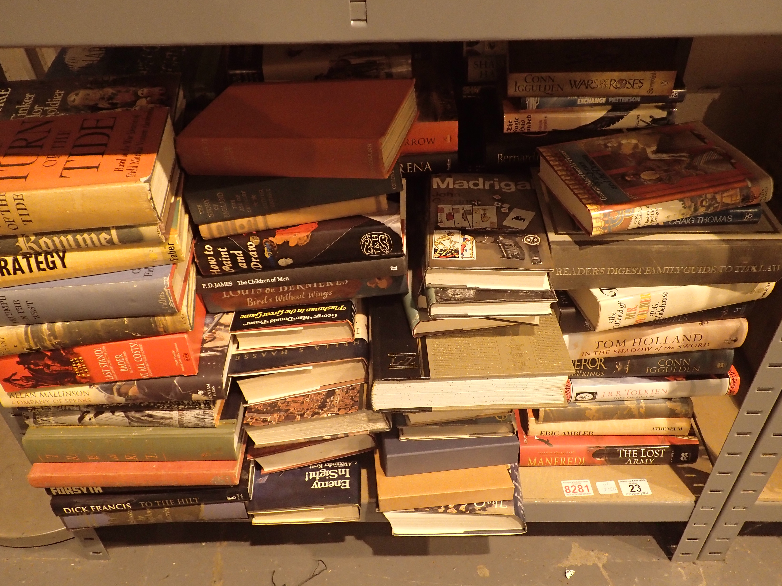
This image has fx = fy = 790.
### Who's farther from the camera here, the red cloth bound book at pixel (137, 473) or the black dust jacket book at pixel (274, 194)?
the red cloth bound book

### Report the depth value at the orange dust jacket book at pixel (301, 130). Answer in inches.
29.2 in

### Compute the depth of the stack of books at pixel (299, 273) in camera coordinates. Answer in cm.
81.9 cm

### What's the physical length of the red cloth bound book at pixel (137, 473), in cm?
23.8 cm

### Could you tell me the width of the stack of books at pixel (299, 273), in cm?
21.2 cm

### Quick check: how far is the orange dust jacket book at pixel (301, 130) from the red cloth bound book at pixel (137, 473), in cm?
42.9 cm

